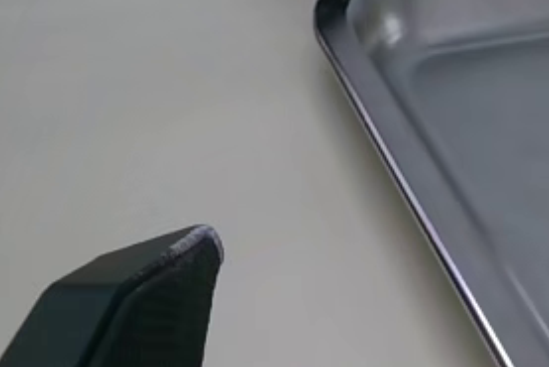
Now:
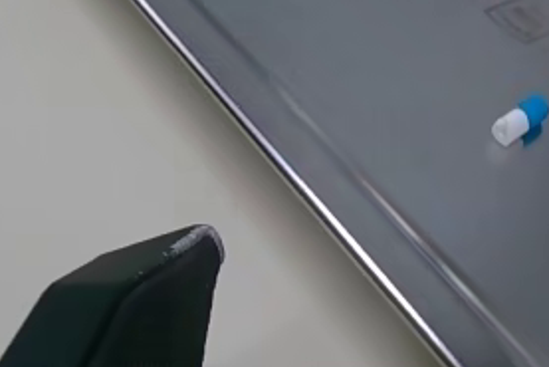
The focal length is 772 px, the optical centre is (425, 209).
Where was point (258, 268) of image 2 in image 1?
out of view
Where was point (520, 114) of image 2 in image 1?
out of view
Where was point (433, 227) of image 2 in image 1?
out of view
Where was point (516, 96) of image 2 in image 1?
out of view
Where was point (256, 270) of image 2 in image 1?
out of view
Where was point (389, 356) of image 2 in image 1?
out of view
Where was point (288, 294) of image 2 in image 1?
out of view
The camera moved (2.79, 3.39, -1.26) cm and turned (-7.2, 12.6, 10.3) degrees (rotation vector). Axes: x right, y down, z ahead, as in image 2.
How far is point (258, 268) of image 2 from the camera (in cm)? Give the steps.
In image 1: out of view, so can't triangulate
Estimated depth ≈ 16.8 cm
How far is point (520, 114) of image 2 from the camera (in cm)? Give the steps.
In image 1: out of view, so can't triangulate
Estimated depth ≈ 20.7 cm
